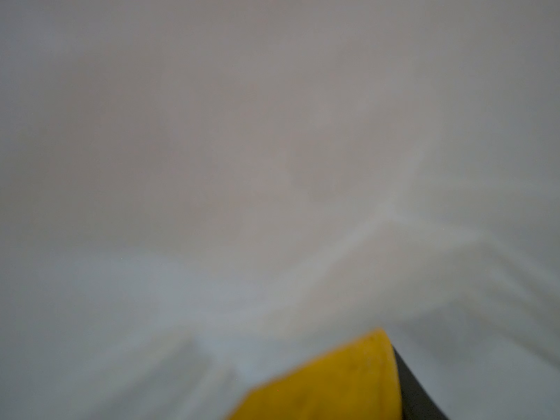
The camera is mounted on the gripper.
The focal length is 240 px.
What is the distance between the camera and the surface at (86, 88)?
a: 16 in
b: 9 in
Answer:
b
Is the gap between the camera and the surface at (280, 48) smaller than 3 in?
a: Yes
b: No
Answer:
b
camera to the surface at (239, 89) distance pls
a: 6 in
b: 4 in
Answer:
a
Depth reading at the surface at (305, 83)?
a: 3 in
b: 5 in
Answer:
b
